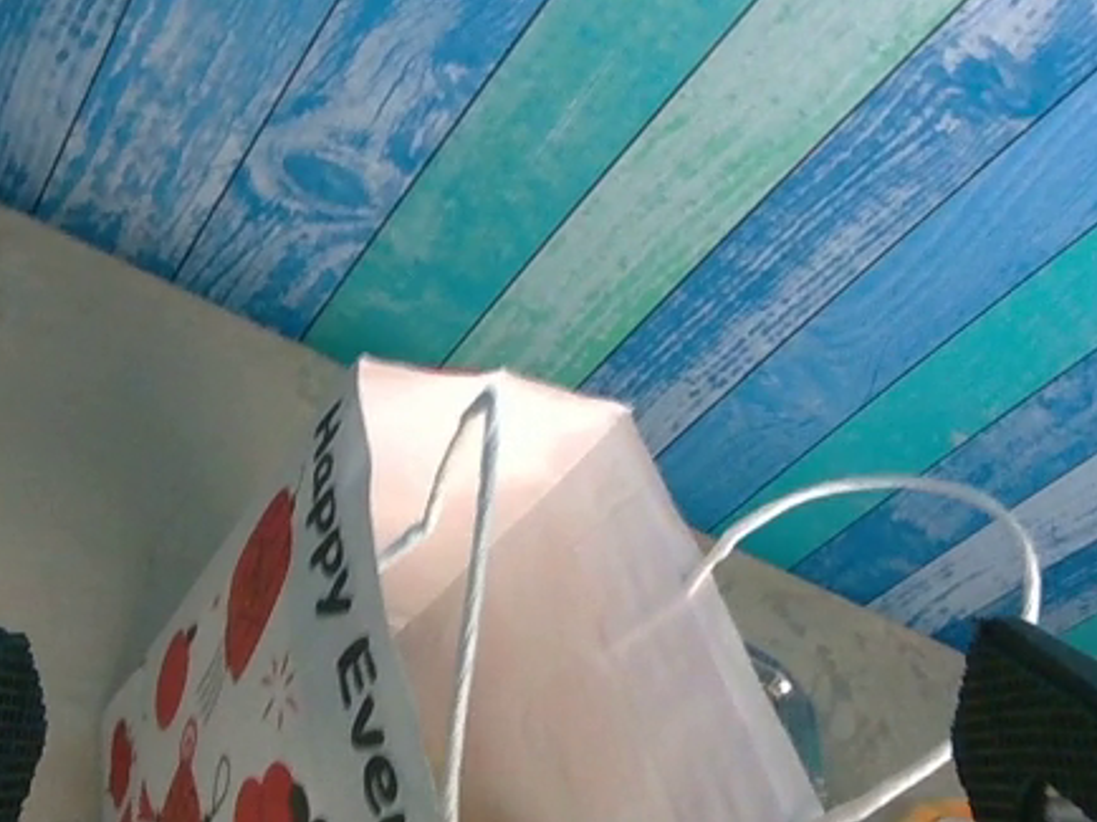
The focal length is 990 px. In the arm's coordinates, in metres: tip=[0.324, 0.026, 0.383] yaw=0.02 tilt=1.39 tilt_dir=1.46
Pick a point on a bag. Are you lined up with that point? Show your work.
Bag: at (572, 623)
Going straight down, the gripper lands: below the picture
Error right in the picture ≈ 0.149 m
Error up in the picture ≈ 0.158 m
Picture right, in the arm's axes = (cos(yaw), sin(yaw)) = (cos(0.02), sin(0.02)) = (1.000, 0.020)
Picture up, in the arm's axes = (-sin(yaw), cos(yaw)) = (-0.020, 1.000)
Move = error right * picture right + error up * picture up = 0.149 * (1.000, 0.020) + 0.158 * (-0.020, 1.000) = (0.146, 0.161) m
New position = tip + move = (0.324, 0.026) + (0.146, 0.161) = (0.470, 0.187) m
Distance to move = sqrt(0.146^2 + 0.161^2) = 0.217 m
Lined up (within 0.02 m)? 0.217 >= 0.02, so no
